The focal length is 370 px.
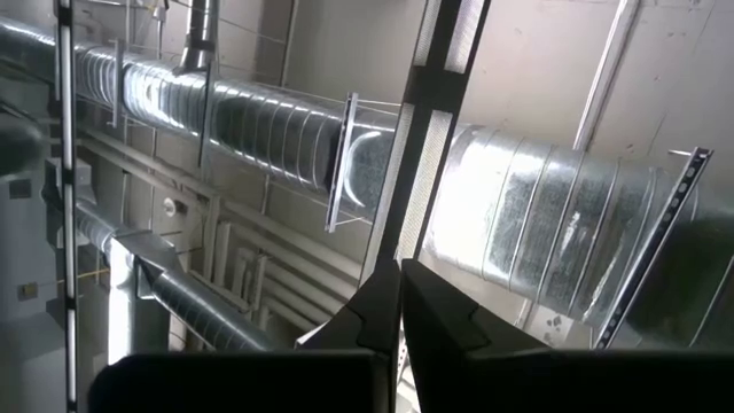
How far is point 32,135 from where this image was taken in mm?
3257

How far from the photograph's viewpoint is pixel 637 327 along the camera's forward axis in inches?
49.53

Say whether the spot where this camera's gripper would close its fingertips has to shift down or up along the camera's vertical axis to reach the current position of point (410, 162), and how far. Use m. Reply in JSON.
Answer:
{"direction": "up", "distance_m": 0.183}

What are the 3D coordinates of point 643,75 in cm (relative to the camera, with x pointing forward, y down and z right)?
(147.4, -54.2, 110.1)

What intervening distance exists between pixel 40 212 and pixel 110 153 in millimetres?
899

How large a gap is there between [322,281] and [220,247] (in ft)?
3.241

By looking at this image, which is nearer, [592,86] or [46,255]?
[592,86]

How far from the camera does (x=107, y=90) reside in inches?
109.40

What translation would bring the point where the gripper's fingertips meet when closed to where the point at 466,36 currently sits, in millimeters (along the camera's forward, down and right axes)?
(983, -534, 276)

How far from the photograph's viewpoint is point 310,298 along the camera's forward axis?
2.476 m

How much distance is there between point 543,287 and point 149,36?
125.30 inches

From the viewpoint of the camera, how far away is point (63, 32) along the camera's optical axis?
2669 mm

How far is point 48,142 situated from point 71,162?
2.277 ft

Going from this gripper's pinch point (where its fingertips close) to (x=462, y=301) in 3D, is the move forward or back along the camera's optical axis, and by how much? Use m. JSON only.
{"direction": "back", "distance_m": 0.034}

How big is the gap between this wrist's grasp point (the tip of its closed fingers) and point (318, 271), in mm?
2349

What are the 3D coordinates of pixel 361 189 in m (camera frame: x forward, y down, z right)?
(1.733, -0.095, -0.036)

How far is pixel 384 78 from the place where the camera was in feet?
6.723

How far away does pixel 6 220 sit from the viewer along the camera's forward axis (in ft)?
10.789

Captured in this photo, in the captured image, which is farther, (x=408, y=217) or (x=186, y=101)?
(x=186, y=101)

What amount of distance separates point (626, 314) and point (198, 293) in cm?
251.6

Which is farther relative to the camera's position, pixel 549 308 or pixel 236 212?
pixel 236 212

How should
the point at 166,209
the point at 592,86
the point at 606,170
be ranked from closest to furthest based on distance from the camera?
1. the point at 606,170
2. the point at 592,86
3. the point at 166,209

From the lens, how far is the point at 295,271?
250.7 centimetres

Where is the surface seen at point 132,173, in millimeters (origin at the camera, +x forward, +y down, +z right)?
(3301, -327, -2125)

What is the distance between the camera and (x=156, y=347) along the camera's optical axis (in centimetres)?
329.4

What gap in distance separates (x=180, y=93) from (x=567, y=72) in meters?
2.195

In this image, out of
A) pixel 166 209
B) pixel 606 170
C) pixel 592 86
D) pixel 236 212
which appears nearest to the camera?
pixel 606 170
